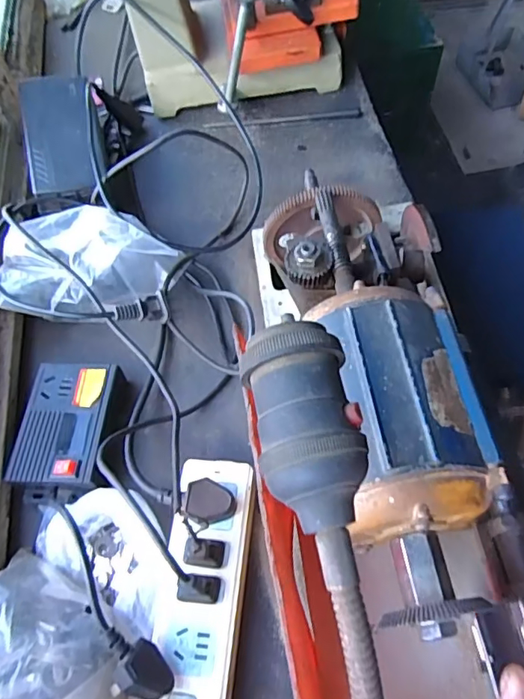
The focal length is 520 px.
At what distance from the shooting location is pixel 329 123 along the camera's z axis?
1.931 ft

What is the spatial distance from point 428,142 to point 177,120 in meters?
1.173

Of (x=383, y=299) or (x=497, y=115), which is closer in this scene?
(x=383, y=299)

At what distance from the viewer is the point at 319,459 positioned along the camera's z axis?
168 millimetres

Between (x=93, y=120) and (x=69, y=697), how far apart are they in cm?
49.2

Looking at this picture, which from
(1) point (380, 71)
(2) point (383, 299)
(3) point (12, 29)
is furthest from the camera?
(1) point (380, 71)

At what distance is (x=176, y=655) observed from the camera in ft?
1.053

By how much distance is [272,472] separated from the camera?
175 mm

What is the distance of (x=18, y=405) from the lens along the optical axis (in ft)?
1.446

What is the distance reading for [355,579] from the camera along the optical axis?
165mm

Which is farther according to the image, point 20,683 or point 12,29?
point 12,29

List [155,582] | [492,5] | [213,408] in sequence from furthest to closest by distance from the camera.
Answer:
[492,5], [213,408], [155,582]

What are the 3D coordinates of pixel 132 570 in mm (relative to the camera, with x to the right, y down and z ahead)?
(-91, 157, 366)

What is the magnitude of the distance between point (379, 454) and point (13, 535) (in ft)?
0.977

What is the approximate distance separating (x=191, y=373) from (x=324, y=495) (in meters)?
0.299

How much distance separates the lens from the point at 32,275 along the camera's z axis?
1.456 feet

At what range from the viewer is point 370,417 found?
9.78 inches

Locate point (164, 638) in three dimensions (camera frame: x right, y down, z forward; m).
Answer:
(-0.062, 0.184, 0.327)

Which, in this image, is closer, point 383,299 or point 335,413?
point 335,413

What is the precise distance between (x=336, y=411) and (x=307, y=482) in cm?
2.6

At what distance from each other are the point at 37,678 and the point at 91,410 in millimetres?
182

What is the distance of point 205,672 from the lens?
316 millimetres

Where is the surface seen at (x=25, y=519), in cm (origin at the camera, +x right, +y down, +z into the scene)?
(-17.8, 12.9, 39.5)
